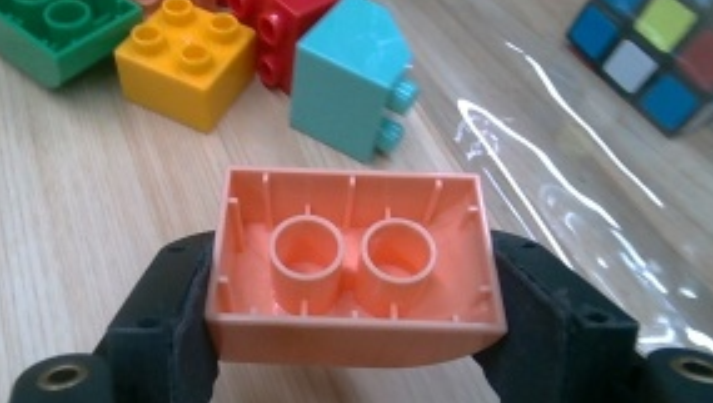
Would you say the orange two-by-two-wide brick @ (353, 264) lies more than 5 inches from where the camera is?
No.
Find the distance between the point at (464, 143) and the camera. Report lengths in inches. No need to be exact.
Around 7 inches.
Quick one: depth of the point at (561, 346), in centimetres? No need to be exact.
Around 7 centimetres.
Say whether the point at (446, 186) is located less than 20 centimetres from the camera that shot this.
Yes.
